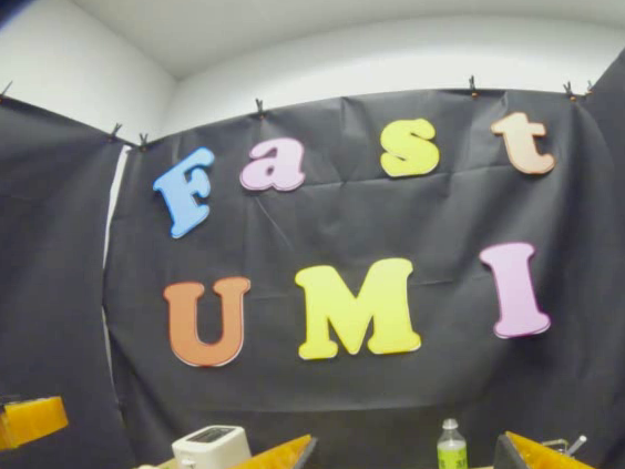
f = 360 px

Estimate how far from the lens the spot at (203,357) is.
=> 40.7 inches.
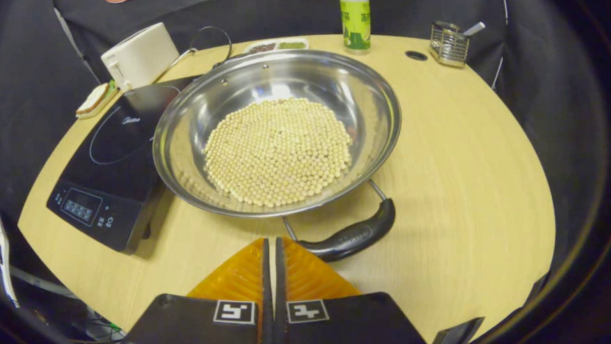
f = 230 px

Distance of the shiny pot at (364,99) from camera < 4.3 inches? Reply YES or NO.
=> NO.
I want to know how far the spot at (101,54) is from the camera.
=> 19.6 inches.
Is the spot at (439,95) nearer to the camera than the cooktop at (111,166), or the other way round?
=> The cooktop at (111,166).
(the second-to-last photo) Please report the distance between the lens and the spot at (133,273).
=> 45.3 inches.
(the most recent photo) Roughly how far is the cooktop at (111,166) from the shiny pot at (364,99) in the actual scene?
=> 13.0 inches.
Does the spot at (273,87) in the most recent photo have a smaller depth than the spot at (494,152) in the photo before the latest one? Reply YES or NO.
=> YES.
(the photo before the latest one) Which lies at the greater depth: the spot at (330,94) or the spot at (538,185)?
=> The spot at (330,94).
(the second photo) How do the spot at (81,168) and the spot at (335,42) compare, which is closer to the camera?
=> The spot at (81,168).
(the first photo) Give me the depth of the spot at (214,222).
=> 47.4 inches.
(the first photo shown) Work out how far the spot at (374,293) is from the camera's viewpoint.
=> 40.6 inches.
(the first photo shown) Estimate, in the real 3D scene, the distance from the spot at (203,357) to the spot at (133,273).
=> 16.7 inches.
